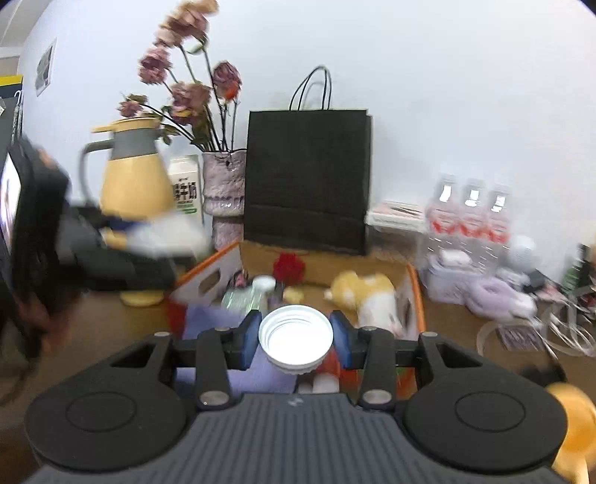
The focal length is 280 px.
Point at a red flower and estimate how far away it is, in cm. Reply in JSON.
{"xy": [288, 267], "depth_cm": 48.9}
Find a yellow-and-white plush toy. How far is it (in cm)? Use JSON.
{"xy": [369, 296], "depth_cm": 39.9}
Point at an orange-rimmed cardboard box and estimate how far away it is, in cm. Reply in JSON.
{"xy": [203, 285], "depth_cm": 42.0}
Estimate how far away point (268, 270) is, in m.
0.525
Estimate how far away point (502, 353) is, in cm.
31.5
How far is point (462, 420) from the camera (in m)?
0.043
